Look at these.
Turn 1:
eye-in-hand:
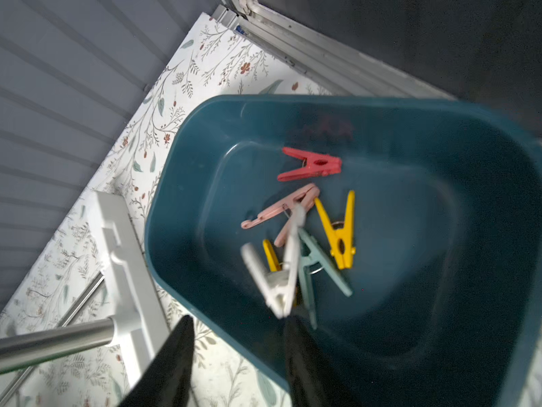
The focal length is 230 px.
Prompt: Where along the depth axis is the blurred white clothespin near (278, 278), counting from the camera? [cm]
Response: 17.0 centimeters

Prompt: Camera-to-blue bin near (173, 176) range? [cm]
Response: 21.7 centimeters

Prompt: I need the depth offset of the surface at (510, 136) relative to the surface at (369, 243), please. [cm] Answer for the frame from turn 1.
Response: -7.1 centimeters

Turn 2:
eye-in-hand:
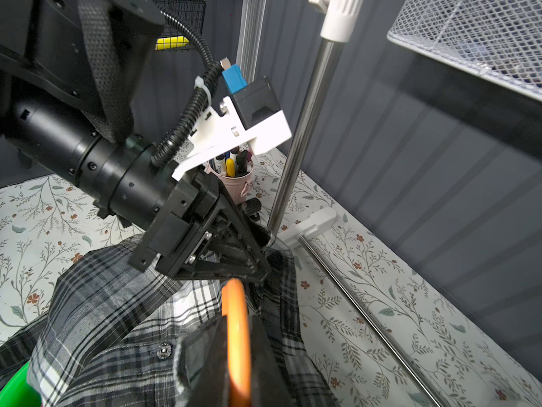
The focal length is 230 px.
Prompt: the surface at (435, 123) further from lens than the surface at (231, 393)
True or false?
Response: true

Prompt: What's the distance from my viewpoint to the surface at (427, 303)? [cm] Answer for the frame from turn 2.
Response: 49.0 centimeters

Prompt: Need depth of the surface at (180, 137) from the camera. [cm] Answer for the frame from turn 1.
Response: 21.2 centimeters

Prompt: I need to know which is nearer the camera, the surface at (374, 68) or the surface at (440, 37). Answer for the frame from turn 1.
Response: the surface at (440, 37)

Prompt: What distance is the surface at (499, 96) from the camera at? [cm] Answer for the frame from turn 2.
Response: 36.6 centimeters

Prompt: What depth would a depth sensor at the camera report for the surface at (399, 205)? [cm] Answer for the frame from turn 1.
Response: 18.0 centimeters

